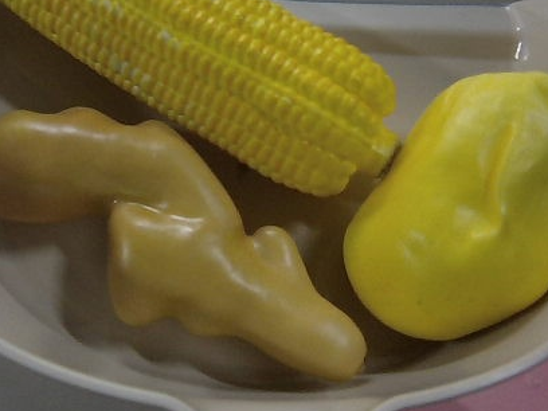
Which is further into the scene, pixel (489,136) or pixel (114,87)? Answer in a sentence. It would be pixel (114,87).
Depth to pixel (168,384), please. Answer in a sentence. Pixel (168,384) sits about 0.177 metres away.
How far is pixel (164,245) from me, looking through this camera? Answer in a sentence. I'd say 0.167 metres.
